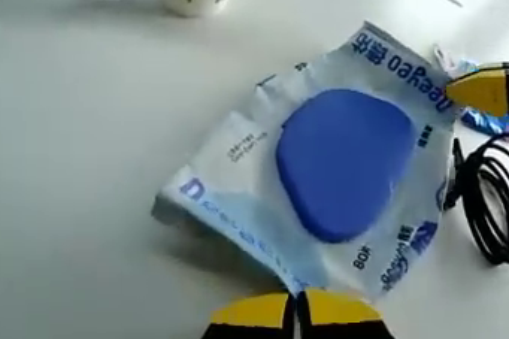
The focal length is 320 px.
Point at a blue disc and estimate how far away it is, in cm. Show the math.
Position in the image: (345, 144)
Edges: (283, 133), (392, 191)
Apparent span = √((392 - 283)² + (191 - 133)²) = 123 px
Physical span ≈ 7.0 cm
Distance from the camera = focal length · physical span / apparent span = 320 · 7.0 / 123 = 18.2 cm
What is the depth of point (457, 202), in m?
0.22
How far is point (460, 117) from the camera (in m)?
0.28
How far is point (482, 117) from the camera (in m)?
0.29
